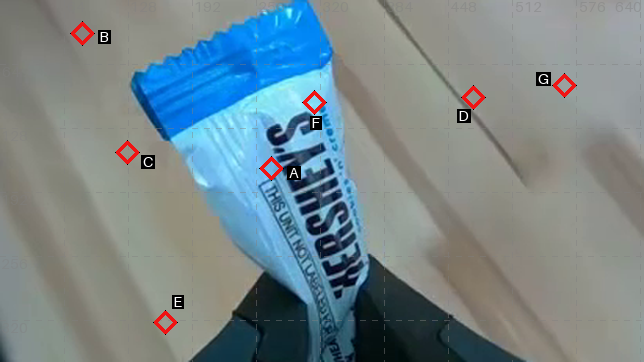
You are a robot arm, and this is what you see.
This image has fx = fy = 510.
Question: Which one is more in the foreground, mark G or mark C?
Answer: mark G

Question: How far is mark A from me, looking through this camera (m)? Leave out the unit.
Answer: 0.081

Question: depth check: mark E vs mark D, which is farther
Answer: mark E

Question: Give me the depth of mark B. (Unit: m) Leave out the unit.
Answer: 0.346

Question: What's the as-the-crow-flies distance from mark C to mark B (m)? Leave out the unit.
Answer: 0.094

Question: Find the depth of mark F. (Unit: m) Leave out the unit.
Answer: 0.082

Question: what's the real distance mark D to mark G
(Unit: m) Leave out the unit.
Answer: 0.039

